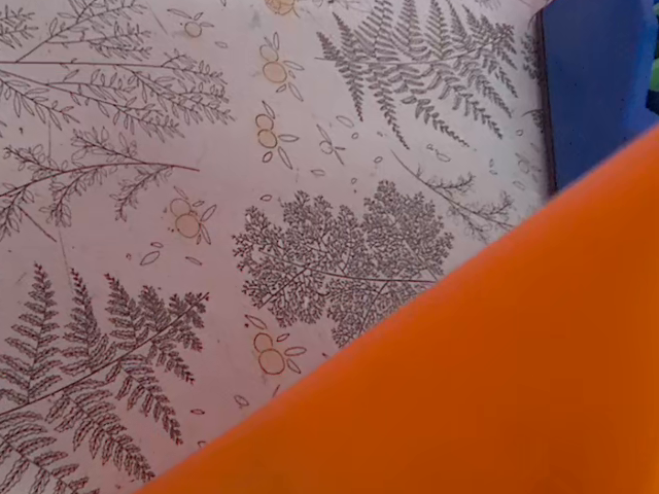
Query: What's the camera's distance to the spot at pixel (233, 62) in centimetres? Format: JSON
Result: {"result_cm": 31.6}
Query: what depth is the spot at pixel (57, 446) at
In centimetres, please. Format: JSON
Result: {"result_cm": 21.5}
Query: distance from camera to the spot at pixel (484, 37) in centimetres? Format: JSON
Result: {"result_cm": 43.3}
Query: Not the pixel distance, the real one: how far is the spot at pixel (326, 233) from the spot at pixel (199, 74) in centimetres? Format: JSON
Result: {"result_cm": 8.8}
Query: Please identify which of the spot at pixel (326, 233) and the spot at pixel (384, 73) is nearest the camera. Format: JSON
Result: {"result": "spot at pixel (326, 233)"}
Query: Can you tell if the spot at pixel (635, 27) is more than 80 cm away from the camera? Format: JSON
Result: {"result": false}
